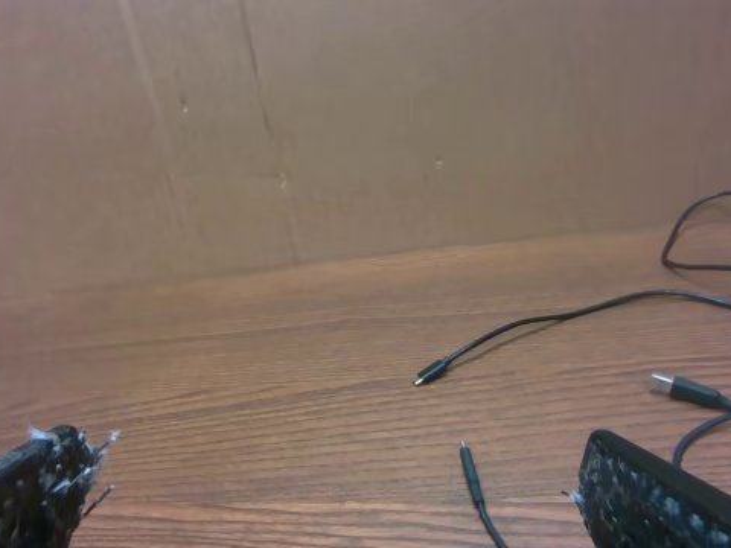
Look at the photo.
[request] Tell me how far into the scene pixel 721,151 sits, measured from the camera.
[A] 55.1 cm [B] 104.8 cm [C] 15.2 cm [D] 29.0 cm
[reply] [A]
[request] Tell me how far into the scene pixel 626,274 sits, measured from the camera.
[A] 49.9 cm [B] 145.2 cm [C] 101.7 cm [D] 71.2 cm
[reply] [A]
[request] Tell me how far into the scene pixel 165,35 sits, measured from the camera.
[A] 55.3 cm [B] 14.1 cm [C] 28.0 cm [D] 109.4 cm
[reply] [A]
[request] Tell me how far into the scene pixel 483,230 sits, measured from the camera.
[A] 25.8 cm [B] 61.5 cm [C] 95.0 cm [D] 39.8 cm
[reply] [B]
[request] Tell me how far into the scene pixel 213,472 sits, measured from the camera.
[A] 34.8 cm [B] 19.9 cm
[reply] [A]
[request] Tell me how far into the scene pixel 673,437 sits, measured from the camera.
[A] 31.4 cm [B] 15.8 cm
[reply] [A]
